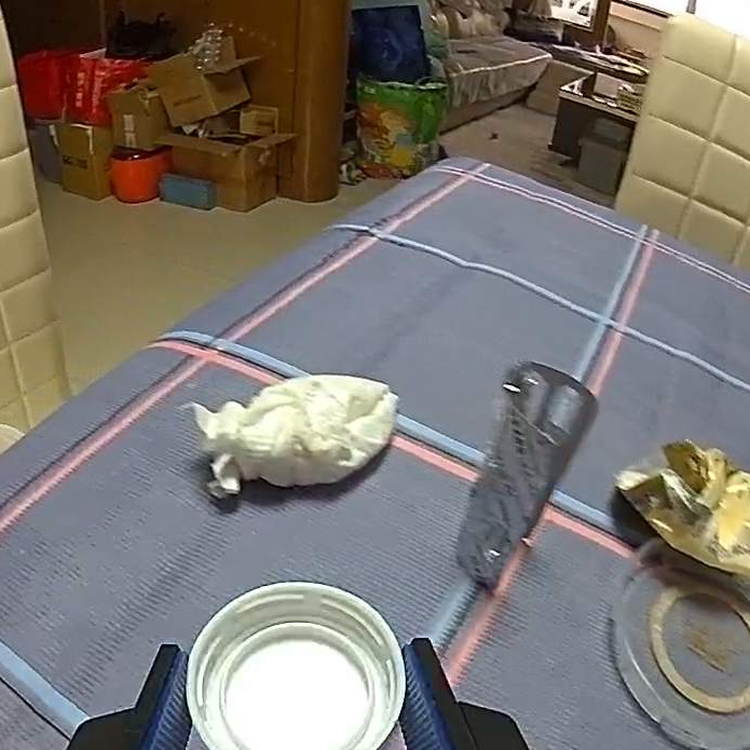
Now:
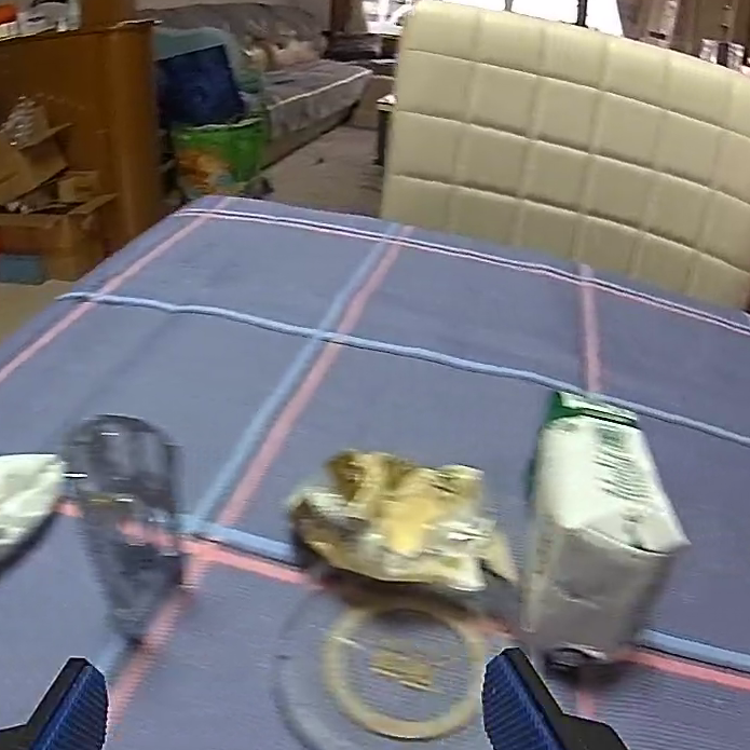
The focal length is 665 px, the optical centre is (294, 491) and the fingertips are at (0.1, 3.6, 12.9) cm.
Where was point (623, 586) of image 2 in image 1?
out of view
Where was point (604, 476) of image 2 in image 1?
out of view
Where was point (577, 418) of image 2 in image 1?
out of view
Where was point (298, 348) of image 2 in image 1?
[588, 329]
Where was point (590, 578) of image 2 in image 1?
out of view
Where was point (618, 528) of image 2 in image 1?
out of view
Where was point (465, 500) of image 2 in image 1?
out of view
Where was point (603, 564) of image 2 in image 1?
out of view
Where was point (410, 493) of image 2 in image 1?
[734, 492]
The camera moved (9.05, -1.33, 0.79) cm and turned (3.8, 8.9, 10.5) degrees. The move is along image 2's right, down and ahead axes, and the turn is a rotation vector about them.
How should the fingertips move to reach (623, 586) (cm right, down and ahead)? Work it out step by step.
Match in image 1: out of view, so can't triangulate
Depth by eye ~ 17.9 cm
Right of the camera ~ 9.8 cm
Down from the camera ~ 2.8 cm
Offset = (right, down, depth) - fingertips = (9.8, 2.8, 17.9) - (0.1, 3.6, 12.9) = (9.7, -0.8, 5.0) cm
Between the fingers? no
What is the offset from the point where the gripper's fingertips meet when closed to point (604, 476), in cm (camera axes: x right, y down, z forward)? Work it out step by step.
Match in image 1: out of view, so can't triangulate
Depth by eye ~ 20.3 cm
Right of the camera ~ 10.3 cm
Down from the camera ~ -0.5 cm
Offset = (right, down, depth) - fingertips = (10.3, -0.5, 20.3) - (0.1, 3.6, 12.9) = (10.2, -4.1, 7.4) cm
Between the fingers? no
